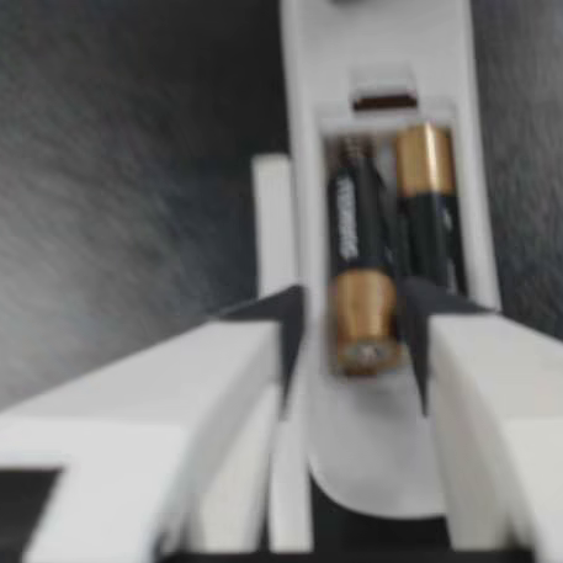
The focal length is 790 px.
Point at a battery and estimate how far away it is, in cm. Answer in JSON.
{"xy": [364, 298], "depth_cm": 16.1}
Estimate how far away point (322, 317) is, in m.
0.17
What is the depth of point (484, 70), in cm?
21.2
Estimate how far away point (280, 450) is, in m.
0.19
